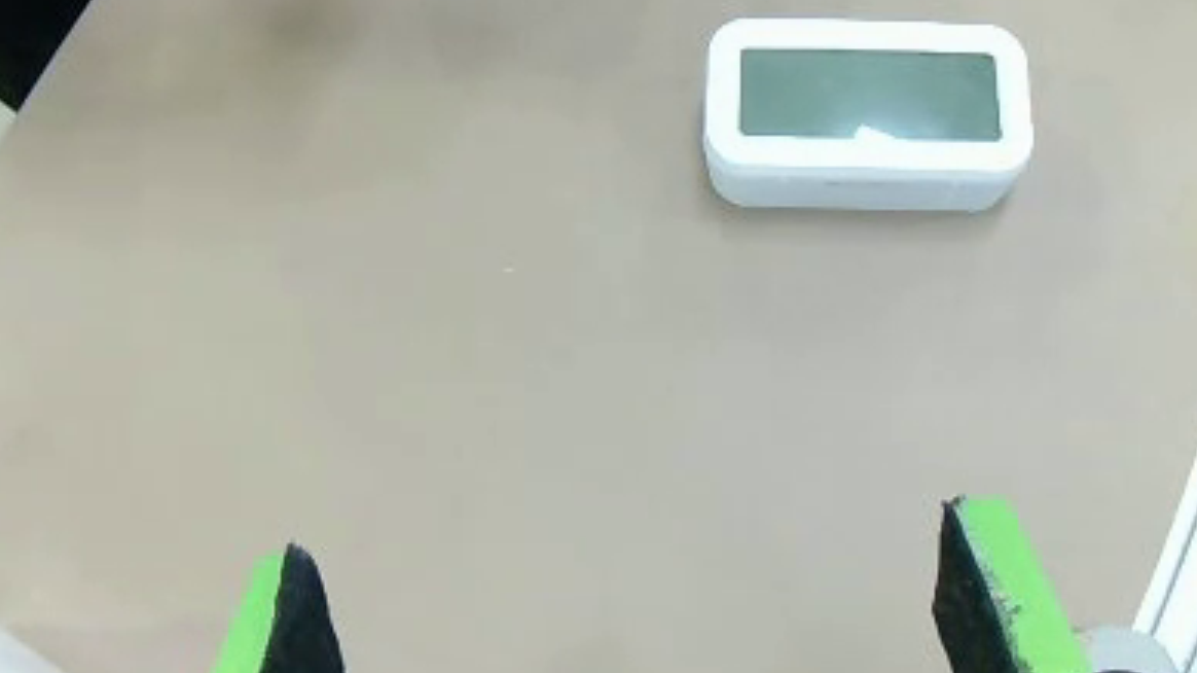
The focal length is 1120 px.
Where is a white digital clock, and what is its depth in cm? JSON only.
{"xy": [871, 115], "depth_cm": 44.4}
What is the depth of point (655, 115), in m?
0.506
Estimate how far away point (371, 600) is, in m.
0.450
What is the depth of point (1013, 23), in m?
0.499
